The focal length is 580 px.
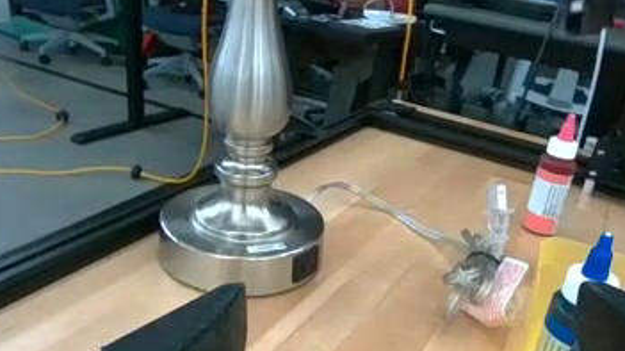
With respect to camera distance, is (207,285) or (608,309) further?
(207,285)

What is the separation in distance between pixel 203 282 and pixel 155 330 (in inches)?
12.96

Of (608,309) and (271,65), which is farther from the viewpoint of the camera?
(271,65)

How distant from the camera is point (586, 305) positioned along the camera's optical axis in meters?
0.098

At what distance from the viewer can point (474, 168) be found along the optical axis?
702 mm

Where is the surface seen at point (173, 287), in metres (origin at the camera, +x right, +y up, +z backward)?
(-0.095, -0.078, -0.403)

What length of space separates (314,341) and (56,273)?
0.592 ft

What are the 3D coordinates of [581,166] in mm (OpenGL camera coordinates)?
(336, 11, -693)

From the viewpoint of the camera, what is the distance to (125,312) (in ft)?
1.215

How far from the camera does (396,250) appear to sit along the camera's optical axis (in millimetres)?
488

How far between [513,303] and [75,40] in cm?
334.1

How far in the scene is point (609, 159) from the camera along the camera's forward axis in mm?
687

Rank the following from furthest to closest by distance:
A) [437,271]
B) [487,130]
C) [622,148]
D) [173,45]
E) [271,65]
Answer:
1. [173,45]
2. [487,130]
3. [622,148]
4. [437,271]
5. [271,65]

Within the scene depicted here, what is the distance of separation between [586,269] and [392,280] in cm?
17.8

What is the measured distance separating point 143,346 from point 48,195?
2018mm

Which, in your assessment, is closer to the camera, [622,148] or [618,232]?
[618,232]

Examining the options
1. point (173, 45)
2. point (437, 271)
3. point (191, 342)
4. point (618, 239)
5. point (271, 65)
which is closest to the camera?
point (191, 342)

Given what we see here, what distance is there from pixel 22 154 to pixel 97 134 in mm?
284

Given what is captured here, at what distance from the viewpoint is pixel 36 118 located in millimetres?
2432

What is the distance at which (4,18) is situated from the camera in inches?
138.58

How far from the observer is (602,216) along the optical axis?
60.3 cm

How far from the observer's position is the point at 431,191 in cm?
61.6

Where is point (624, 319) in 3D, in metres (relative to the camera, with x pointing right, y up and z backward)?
(0.049, -0.022, -0.084)
